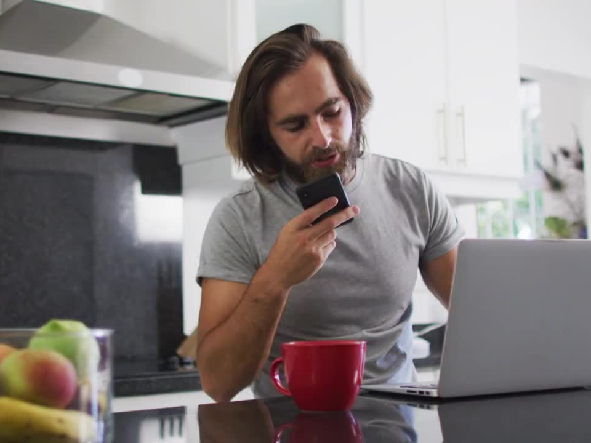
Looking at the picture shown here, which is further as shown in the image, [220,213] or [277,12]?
[277,12]

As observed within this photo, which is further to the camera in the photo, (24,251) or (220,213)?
(24,251)

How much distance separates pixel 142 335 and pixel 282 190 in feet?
3.33

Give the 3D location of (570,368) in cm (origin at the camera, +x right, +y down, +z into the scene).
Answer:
(37, 20, 115)

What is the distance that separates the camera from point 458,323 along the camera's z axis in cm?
102

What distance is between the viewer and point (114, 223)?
2.42 metres

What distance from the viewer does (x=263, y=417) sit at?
0.95 m

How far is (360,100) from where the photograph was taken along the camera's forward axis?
1724mm

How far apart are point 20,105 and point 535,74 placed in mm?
2235

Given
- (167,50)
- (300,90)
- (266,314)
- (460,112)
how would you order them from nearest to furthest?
1. (266,314)
2. (300,90)
3. (167,50)
4. (460,112)

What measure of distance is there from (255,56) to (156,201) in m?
1.00

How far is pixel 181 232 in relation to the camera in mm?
2551

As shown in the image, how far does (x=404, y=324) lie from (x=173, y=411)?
0.62 metres

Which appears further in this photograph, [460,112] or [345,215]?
[460,112]

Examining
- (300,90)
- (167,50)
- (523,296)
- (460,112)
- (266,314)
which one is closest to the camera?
(523,296)

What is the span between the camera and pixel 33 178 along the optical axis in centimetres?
227

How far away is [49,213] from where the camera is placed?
230cm

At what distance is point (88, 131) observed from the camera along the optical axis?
239 centimetres

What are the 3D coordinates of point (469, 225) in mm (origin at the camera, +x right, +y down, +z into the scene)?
(677, 16, 3302)

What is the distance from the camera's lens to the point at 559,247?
1076 millimetres

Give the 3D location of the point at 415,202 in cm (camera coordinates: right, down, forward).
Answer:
(23, -4, 162)

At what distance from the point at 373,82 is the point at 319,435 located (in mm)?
1907

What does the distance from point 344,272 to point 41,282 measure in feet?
3.53
